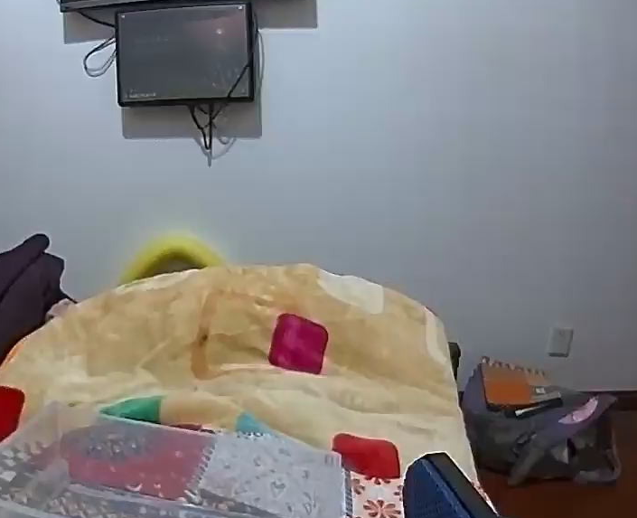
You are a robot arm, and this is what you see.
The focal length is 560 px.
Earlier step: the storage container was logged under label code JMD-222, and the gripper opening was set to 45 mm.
Prompt: How far from the camera would you say the point at <375, 333> is? Measure in centimetres.
Response: 88.2 cm

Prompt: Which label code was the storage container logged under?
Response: Label code JMD-222

Prompt: Report the depth difference of the bag seen at <535, 419> with respect to the point at <85, 355>. Measure in centimetres.
Response: 55.7 cm

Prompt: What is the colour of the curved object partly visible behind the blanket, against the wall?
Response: The curved object is yellow.

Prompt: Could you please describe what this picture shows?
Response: The picture shows a room with a patterned blanket spread out in front of a pale wall, a dark screen mounted on the wall, a clear plastic container in the foreground and a bag on the floor to the right.

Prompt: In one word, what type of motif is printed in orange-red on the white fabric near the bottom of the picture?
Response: Flowers

